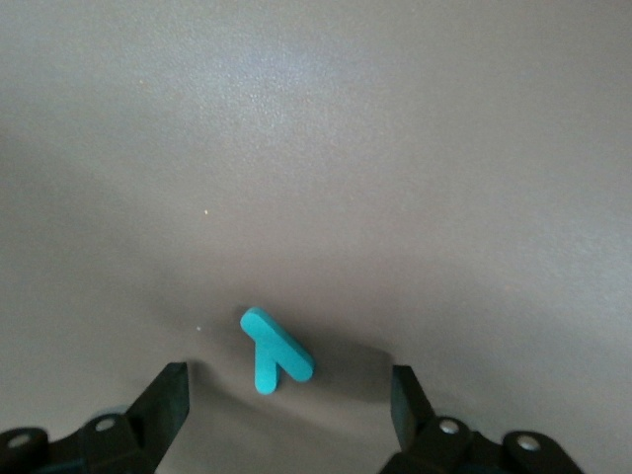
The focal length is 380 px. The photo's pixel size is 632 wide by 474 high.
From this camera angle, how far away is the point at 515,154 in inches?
5.68

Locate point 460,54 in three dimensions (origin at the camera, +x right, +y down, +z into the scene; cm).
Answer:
(5.3, -6.9, 14.2)

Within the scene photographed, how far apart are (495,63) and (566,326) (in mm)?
105

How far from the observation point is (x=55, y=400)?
0.159 m

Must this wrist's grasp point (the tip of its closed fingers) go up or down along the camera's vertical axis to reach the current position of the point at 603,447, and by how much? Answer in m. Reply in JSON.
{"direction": "down", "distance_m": 0.024}

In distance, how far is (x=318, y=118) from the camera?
0.479 ft

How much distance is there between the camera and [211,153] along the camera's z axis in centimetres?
14.9

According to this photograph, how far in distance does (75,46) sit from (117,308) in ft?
0.342

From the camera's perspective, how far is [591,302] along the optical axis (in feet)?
0.483

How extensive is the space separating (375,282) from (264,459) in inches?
3.44

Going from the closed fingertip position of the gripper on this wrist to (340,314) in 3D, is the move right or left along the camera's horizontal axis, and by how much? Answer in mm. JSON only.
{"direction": "right", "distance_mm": 19}

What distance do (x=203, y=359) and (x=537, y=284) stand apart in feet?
0.446

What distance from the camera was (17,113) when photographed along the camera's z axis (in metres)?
0.150

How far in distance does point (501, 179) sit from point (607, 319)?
0.069m

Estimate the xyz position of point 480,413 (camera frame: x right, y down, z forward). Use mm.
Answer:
(65, 70, 152)

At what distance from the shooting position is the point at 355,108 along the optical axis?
0.145 metres

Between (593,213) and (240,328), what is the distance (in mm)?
144

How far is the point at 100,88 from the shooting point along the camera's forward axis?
0.148 m

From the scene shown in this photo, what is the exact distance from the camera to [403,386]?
5.15 inches

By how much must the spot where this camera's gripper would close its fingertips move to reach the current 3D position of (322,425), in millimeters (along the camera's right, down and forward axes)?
(12, 17, -8)

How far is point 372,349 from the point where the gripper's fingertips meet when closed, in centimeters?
3.8

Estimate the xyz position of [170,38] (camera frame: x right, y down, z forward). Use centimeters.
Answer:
(-5.7, -7.7, 14.6)
